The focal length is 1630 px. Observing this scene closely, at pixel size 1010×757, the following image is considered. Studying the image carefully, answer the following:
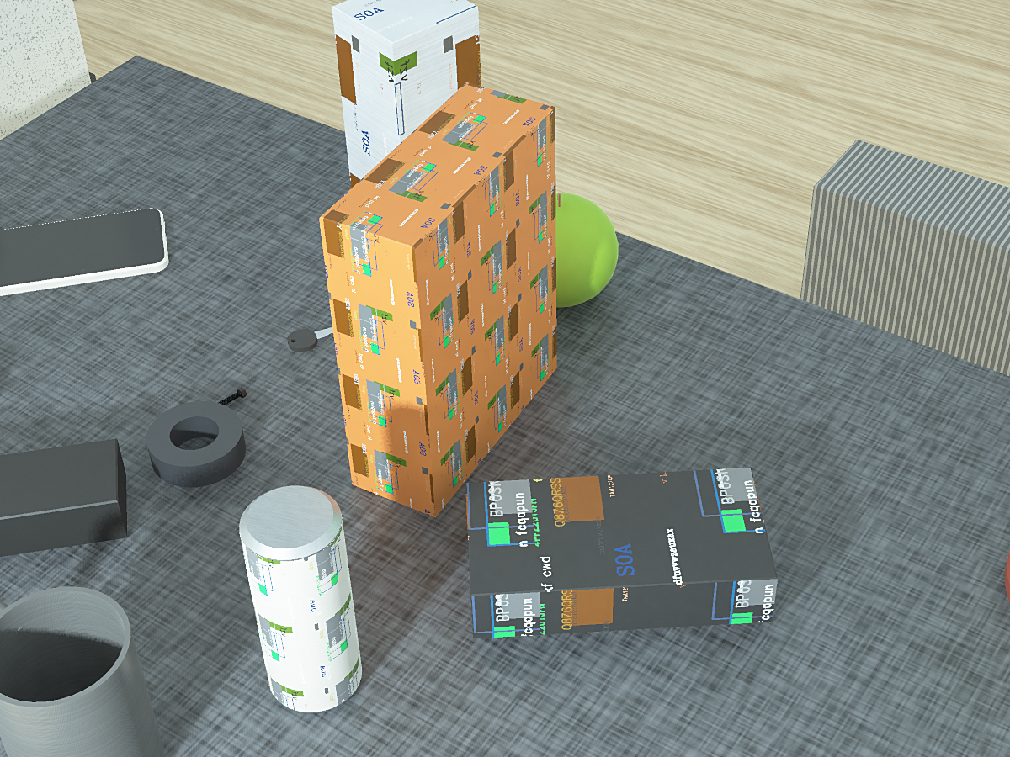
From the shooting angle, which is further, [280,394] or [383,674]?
[280,394]

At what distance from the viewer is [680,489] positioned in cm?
97.9

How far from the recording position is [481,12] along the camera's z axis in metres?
3.256

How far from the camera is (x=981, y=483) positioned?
3.385ft

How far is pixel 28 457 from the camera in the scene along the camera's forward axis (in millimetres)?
1023

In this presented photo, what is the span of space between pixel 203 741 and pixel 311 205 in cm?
50.9

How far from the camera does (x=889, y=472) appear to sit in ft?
3.416

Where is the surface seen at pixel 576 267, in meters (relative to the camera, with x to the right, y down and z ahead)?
(0.050, -0.077, 1.126)

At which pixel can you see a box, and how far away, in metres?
[618,553], 0.942 metres

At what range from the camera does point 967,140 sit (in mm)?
2867

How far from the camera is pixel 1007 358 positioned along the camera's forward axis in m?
2.200

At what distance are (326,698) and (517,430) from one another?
0.253m

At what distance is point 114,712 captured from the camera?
81.8 centimetres

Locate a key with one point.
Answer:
[307, 339]

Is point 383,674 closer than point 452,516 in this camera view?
Yes

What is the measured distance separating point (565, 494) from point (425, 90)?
1.060ft

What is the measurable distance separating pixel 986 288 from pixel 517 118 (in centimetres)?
133.7

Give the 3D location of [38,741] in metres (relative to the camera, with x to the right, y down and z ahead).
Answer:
(-0.232, 0.181, 0.809)

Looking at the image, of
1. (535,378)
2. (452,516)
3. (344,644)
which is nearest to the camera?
(344,644)
